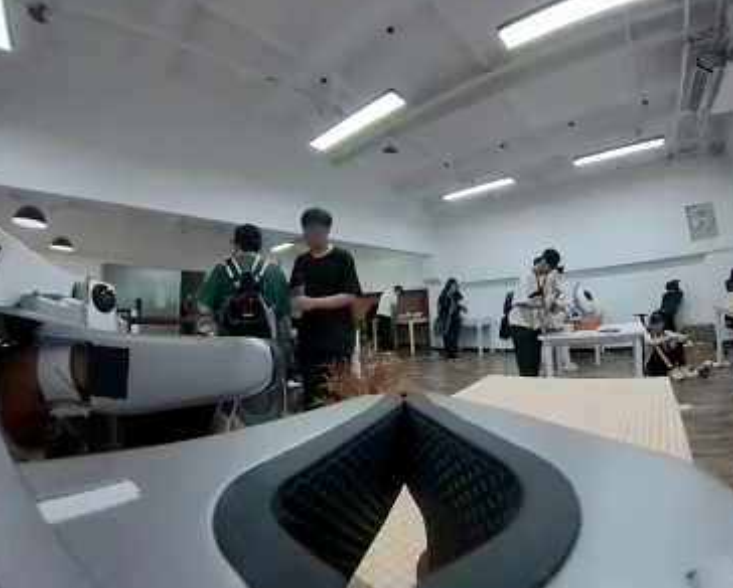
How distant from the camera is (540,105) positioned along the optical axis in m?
2.93

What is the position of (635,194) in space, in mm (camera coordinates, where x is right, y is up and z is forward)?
(4244, 1437, 3538)

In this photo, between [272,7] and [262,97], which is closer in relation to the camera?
[272,7]

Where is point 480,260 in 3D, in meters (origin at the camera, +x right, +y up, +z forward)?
(2.239, 0.619, 5.703)

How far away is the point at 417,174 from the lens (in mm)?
5023

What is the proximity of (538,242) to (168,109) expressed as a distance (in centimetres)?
591.9

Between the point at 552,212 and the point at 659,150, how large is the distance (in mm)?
2061

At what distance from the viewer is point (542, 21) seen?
1.23 metres

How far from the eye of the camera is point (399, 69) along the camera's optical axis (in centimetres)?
271.8

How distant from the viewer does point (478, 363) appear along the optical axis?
502.0 cm

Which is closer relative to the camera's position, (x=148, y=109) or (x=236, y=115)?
(x=148, y=109)

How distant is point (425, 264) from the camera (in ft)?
22.06

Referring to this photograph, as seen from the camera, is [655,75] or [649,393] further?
[655,75]

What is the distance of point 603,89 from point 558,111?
645 millimetres

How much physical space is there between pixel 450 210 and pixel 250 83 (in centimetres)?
454.6

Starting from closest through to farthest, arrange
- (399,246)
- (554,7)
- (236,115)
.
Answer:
(554,7)
(236,115)
(399,246)

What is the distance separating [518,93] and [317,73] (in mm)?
2394

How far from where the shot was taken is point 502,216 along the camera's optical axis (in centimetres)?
528.4

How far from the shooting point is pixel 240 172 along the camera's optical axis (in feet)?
11.71

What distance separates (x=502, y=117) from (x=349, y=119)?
2223 millimetres

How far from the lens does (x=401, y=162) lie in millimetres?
4644

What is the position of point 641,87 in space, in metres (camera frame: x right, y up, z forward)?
(3.212, 2.321, 2.177)

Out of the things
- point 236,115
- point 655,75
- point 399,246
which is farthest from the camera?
point 399,246
